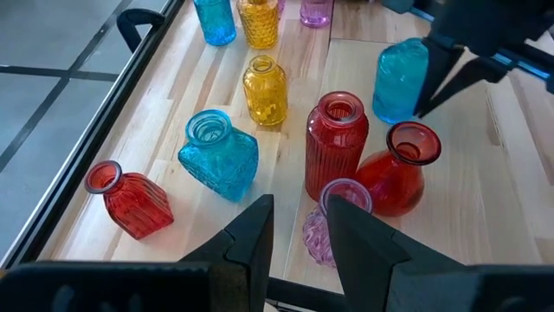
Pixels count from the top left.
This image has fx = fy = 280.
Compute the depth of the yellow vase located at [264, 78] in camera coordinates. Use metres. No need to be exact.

0.37 metres

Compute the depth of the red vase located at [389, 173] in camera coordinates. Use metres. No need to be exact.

0.25 metres

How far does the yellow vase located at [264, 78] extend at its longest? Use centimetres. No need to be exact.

10 centimetres

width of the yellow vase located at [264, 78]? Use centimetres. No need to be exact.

6 centimetres

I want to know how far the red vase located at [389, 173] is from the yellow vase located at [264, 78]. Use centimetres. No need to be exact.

20 centimetres

